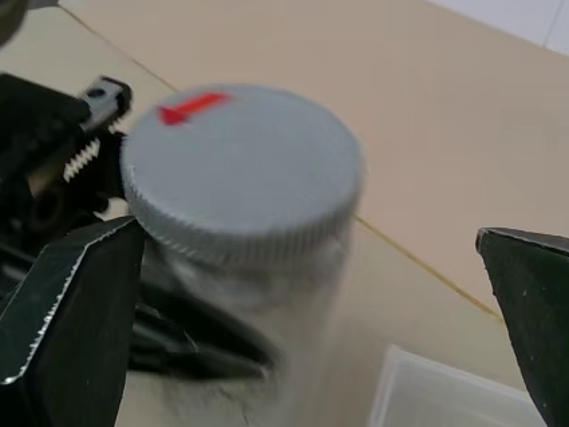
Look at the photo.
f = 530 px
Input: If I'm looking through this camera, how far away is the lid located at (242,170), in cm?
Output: About 10.5 cm.
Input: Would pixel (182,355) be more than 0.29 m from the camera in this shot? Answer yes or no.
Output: No
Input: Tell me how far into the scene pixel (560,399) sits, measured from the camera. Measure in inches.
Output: 3.1 in or so.
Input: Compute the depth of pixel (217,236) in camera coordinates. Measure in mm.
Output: It's about 94 mm away.
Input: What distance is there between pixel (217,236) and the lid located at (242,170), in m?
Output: Estimated: 0.017 m.
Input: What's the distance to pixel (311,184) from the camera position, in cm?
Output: Pixel (311,184) sits about 10.3 cm away.
